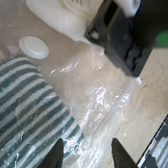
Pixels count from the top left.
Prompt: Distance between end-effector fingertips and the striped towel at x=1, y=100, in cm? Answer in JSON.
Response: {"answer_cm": 14.4}

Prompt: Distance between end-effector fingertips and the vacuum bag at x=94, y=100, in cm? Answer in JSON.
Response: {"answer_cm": 15.2}

